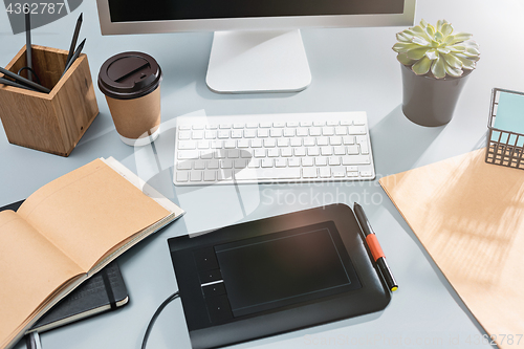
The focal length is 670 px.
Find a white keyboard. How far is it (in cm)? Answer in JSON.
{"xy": [274, 148], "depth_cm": 94.1}
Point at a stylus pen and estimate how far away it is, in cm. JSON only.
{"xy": [375, 247], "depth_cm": 83.2}
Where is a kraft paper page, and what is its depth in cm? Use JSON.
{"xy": [90, 212], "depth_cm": 84.9}
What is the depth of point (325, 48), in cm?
111.6
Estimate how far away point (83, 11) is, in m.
1.18
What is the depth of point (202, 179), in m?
0.91
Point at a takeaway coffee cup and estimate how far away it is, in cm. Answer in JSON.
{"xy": [133, 95], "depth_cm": 89.3}
